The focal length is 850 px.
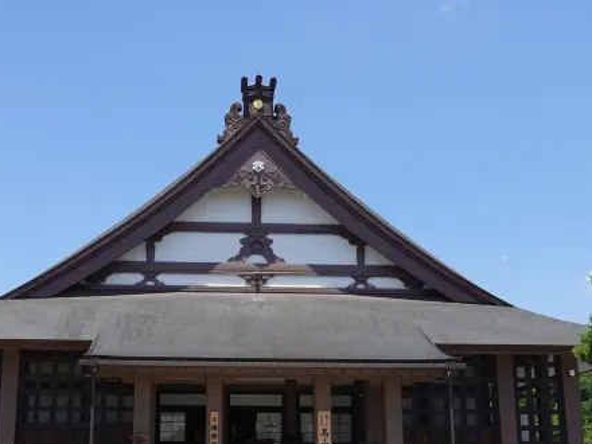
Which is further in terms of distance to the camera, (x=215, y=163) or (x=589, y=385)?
(x=589, y=385)

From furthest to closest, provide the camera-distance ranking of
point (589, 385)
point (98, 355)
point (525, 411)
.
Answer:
point (589, 385) → point (525, 411) → point (98, 355)

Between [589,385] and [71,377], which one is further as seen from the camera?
[589,385]

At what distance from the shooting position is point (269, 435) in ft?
79.7

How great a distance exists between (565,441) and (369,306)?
19.5 ft

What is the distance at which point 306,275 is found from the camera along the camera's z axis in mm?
23312

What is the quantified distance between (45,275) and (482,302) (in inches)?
476

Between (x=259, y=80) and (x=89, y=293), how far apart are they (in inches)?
318

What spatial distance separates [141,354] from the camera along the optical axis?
60.1ft

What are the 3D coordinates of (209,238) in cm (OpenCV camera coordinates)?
(-239, 47, 2324)

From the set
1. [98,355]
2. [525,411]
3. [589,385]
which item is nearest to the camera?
[98,355]

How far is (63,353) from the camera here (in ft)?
67.8

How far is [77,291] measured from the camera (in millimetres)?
22604

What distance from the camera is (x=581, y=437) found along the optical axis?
2146 cm

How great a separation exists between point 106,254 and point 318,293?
229 inches

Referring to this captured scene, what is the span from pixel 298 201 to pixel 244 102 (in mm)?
3713

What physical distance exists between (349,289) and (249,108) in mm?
6207

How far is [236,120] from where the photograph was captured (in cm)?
2489

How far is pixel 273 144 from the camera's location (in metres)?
23.7

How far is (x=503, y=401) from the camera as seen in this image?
70.2 feet

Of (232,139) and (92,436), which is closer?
(92,436)

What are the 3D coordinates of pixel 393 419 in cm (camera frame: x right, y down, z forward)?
(227, 460, 1973)

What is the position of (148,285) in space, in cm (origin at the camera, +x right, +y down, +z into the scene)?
(-400, 173, 2279)
